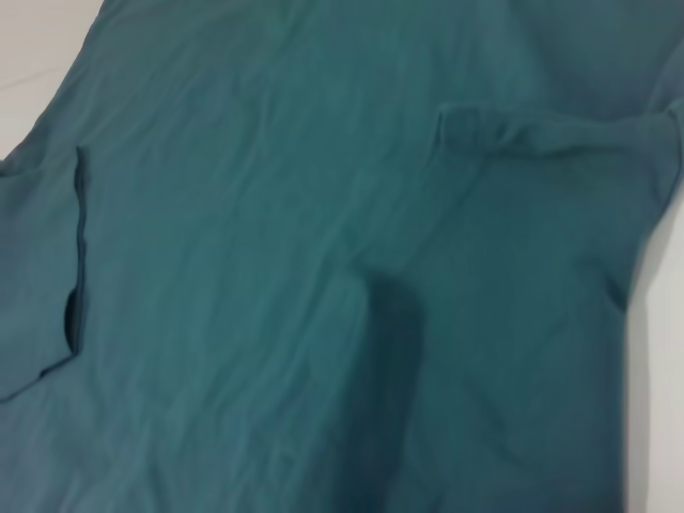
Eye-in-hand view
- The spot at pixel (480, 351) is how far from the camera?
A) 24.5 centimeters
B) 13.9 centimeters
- A
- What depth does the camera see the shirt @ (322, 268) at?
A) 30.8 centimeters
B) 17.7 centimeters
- A
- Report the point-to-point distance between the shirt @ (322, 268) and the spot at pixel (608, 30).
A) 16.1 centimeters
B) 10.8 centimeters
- A
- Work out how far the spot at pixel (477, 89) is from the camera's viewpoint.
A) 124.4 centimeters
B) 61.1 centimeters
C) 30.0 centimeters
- C
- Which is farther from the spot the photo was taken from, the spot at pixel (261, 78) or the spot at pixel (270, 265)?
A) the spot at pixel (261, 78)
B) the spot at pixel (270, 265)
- A
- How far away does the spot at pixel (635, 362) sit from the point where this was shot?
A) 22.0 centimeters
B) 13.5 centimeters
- A
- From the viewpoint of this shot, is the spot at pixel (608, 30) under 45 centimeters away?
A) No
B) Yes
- B
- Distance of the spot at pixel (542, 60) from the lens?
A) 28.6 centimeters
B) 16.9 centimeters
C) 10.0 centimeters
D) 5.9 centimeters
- A
